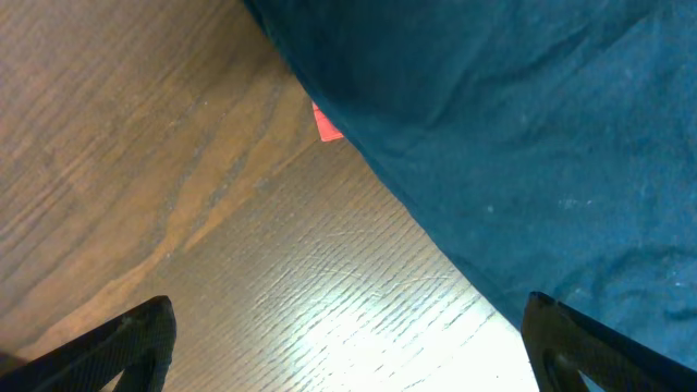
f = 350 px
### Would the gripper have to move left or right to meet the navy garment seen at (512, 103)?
right

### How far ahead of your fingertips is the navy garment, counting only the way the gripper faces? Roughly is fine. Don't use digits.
thirteen centimetres

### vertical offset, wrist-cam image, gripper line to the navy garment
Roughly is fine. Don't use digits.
up three centimetres

